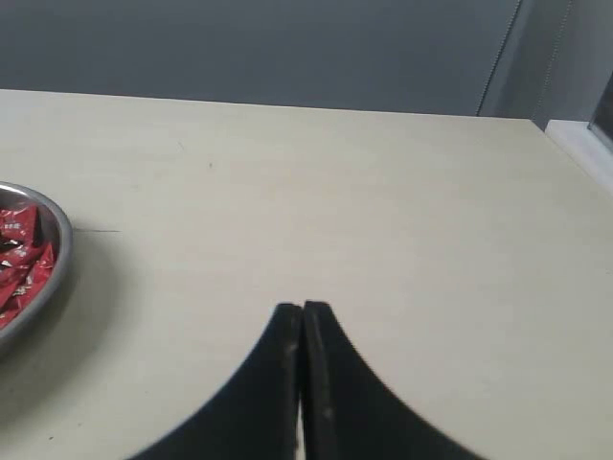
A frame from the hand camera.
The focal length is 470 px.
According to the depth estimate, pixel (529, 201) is 50.6 cm from the camera.
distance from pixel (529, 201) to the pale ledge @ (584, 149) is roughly 17.2 cm
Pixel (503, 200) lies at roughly 50.4 cm from the camera.
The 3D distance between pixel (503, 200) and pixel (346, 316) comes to 25.0 cm.
